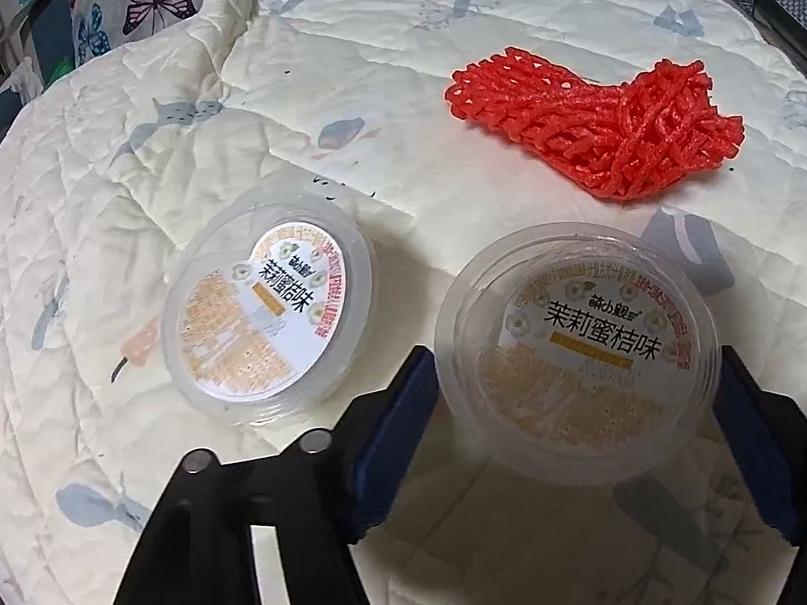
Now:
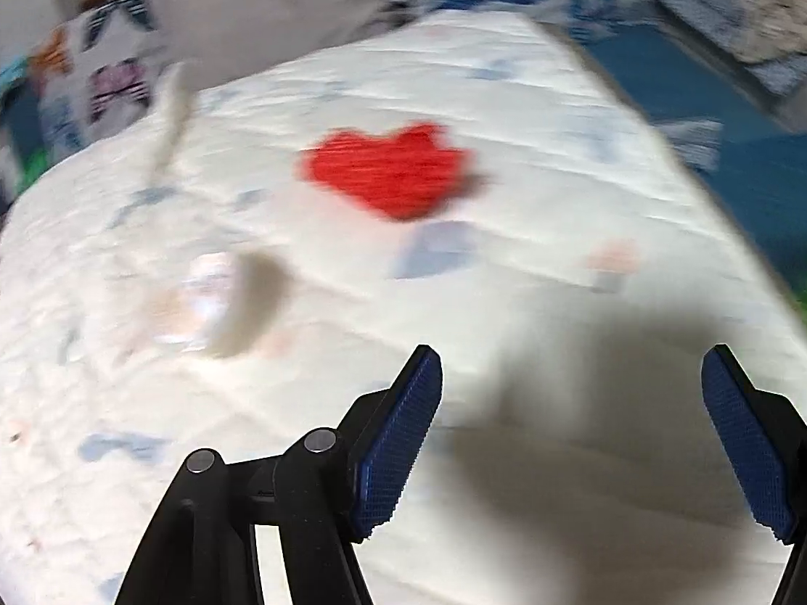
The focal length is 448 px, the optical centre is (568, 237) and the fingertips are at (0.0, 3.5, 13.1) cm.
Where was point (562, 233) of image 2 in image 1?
out of view
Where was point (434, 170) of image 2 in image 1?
[710, 142]
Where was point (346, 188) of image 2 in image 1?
[535, 139]
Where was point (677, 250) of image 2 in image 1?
out of view
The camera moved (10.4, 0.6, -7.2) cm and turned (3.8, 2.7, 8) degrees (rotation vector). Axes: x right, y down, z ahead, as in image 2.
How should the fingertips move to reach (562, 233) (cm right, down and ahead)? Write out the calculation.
Same point in image 1: out of view, so can't triangulate
Depth: about 24.6 cm
Right of the camera = (x - centre x) * depth / focal length = (562 - 568) * 24.6 / 448 = -0.3 cm
Down from the camera = (y - centre y) * depth / focal length = (233 - 237) * 24.6 / 448 = -0.2 cm
Offset = (right, down, depth) - fingertips = (-0.3, -0.2, 24.6) - (0.0, 3.5, 13.1) = (-0.3, -3.7, 11.5) cm
Would the fingertips close on that exact spot? no
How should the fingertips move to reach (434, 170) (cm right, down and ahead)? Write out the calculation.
Same point in image 1: (710, 142)
Lens distortion: small
Without the rotation = (710, 142) rotated by (-3.8, -2.7, -8) degrees = (673, 157)
Parallax in x = 673 - 434 = 239 px
Pixels from centre = 673 - 568 = 105 px
Depth = (focal length * move right - pixels from centre * move ahead) / parallax = (448 * 10.4 - 105 * (-7.2)) / 239 = (4659.2 - (-756)) / 239 = 5415.2 / 239 = 22.7 cm
Right of the camera: about -7.1 cm
Down from the camera: about -3.5 cm
Offset = (right, down, depth) - fingertips = (-7.1, -3.5, 22.7) - (0.0, 3.5, 13.1) = (-7.1, -7.0, 9.6) cm
Would the fingertips close on that exact spot? no
